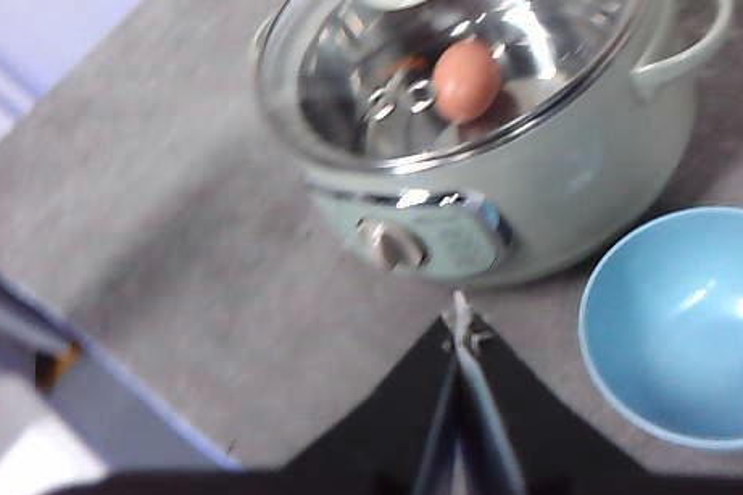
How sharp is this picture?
Rather blurry and soft.

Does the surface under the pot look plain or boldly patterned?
It looks mostly plain, with a slightly mottled grey-brown tone.

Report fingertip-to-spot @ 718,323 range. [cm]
28.0 centimetres

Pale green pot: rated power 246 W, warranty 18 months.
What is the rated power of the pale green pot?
The pale green pot is rated at 246 W.

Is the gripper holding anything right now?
No, the gripper doesn't appear to be holding anything.

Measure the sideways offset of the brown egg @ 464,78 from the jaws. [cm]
0.3 centimetres right

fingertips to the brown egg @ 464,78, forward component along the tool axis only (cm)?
32.5 centimetres

